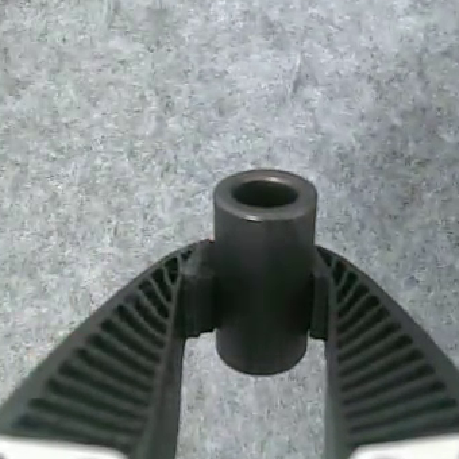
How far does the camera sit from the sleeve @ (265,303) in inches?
It's 4.6 in away.

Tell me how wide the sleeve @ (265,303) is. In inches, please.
Approximately 0.7 in.

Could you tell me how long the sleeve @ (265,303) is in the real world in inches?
1.6 in.

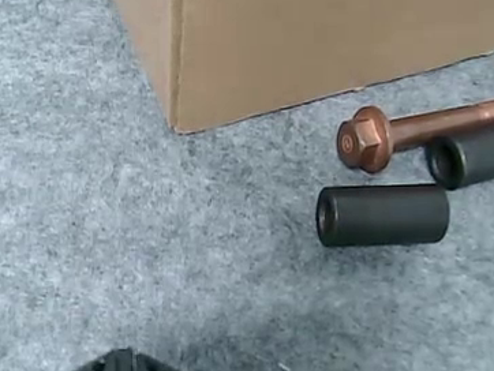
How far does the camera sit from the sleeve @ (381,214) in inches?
It's 7.0 in away.

